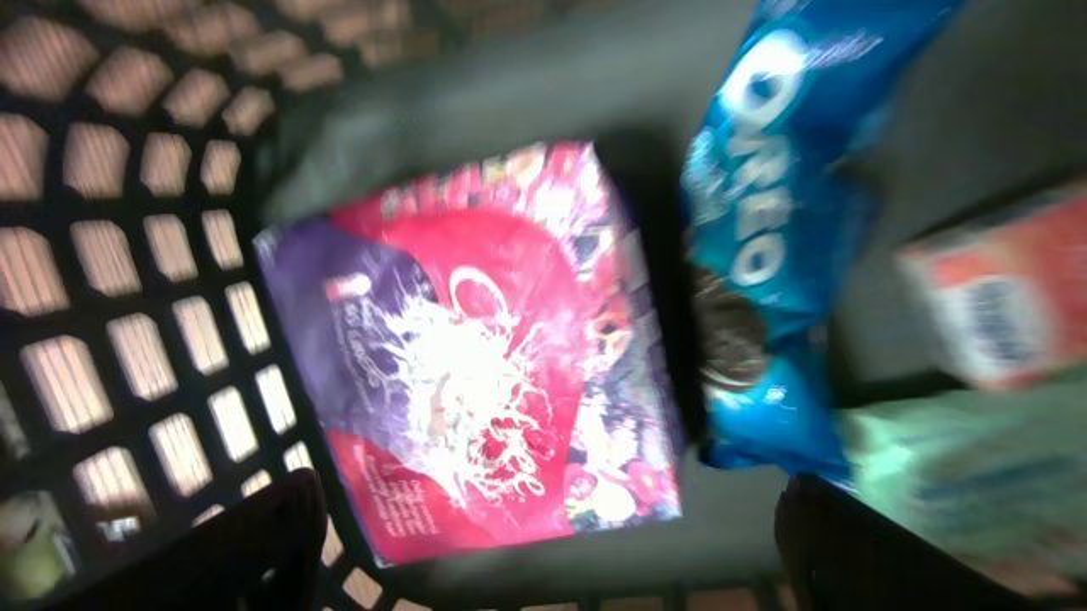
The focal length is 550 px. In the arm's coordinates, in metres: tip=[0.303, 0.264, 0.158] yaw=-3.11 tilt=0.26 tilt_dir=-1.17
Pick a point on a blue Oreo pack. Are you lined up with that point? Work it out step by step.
Blue Oreo pack: at (773, 223)
Where the gripper would land: (568, 368)
Error right in the image ≈ 0.063 m
Error up in the image ≈ 0.043 m
Image right, in the arm's axes = (cos(yaw), sin(yaw)) = (cos(-3.11), sin(-3.11)) = (-1.000, -0.032)
Image up, in the arm's axes = (-sin(yaw), cos(yaw)) = (0.032, -1.000)
Move = error right × image right + error up × image up = 0.063 × (-1.000, -0.032) + 0.043 × (0.032, -1.000) = (-0.062, -0.045) m
Target = tip + move = (0.303, 0.264) + (-0.062, -0.045) = (0.241, 0.219) m
Length of the move = √((-0.062)² + (-0.045)²) = 0.077 m
Lined up (within 0.02 m)? 0.077 ≥ 0.02, so no
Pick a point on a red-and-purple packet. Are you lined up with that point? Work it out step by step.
Red-and-purple packet: at (484, 347)
Where the gripper would land: (568, 368)
Error right in the image ≈ -0.025 m
Error up in the image ≈ 0.006 m
Image right, in the arm's axes = (cos(yaw), sin(yaw)) = (cos(-3.11), sin(-3.11)) = (-1.000, -0.032)
Image up, in the arm's axes = (-sin(yaw), cos(yaw)) = (0.032, -1.000)
Move = error right × image right + error up × image up = -0.025 × (-1.000, -0.032) + 0.006 × (0.032, -1.000) = (0.025, -0.005) m
Target = tip + move = (0.303, 0.264) + (0.025, -0.005) = (0.328, 0.259) m
Length of the move = √(0.025² + (-0.005)²) = 0.025 m
Lined up (within 0.02 m)? 0.025 ≥ 0.02, so no
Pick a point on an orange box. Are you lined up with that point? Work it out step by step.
Orange box: at (1002, 306)
Where the gripper would land: (568, 368)
Error right in the image ≈ 0.139 m
Error up in the image ≈ 0.019 m
Image right, in the arm's axes = (cos(yaw), sin(yaw)) = (cos(-3.11), sin(-3.11)) = (-1.000, -0.032)
Image up, in the arm's axes = (-sin(yaw), cos(yaw)) = (0.032, -1.000)
Move = error right × image right + error up × image up = 0.139 × (-1.000, -0.032) + 0.019 × (0.032, -1.000) = (-0.138, -0.023) m
Target = tip + move = (0.303, 0.264) + (-0.138, -0.023) = (0.165, 0.241) m
Length of the move = √((-0.138)² + (-0.023)²) = 0.140 m
Lined up (within 0.02 m)? 0.140 ≥ 0.02, so no
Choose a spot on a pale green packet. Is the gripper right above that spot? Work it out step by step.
Pale green packet: at (951, 476)
Where the gripper would land: (568, 368)
Error right in the image ≈ 0.132 m
Error up in the image ≈ -0.041 m
Image right, in the arm's axes = (cos(yaw), sin(yaw)) = (cos(-3.11), sin(-3.11)) = (-1.000, -0.032)
Image up, in the arm's axes = (-sin(yaw), cos(yaw)) = (0.032, -1.000)
Move = error right × image right + error up × image up = 0.132 × (-1.000, -0.032) + (-0.041) × (0.032, -1.000) = (-0.133, 0.037) m
Target = tip + move = (0.303, 0.264) + (-0.133, 0.037) = (0.170, 0.301) m
Length of the move = √((-0.133)² + 0.037²) = 0.138 m
Lined up (within 0.02 m)? 0.138 ≥ 0.02, so no
